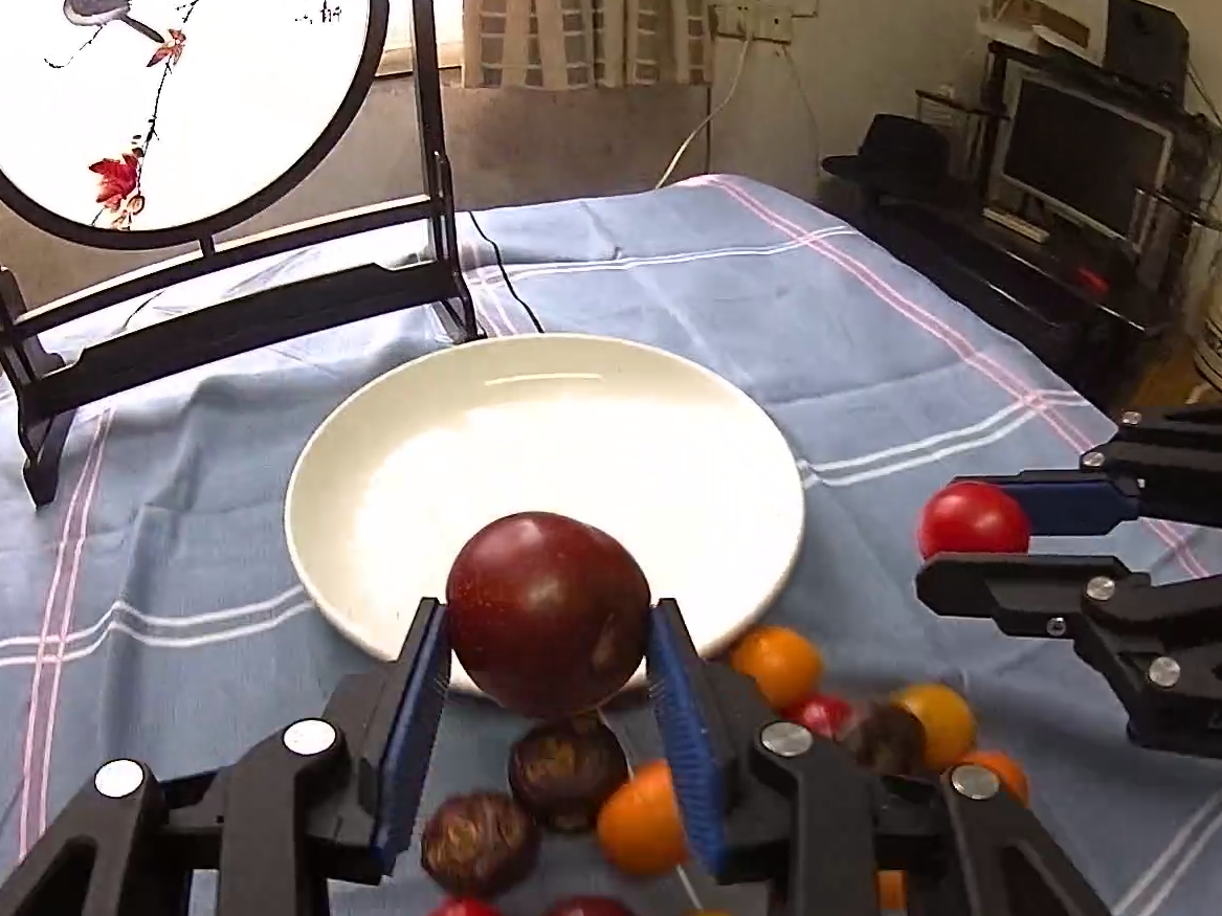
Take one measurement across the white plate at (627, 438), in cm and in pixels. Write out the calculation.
True span ≈ 25.5 cm
Edges: (285, 499), (802, 492)
Span in pixels = √((802 − 285)² + (499 − 492)²) = 517 px
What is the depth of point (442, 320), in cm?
49.4
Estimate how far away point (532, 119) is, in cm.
106.4
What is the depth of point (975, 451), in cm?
36.1
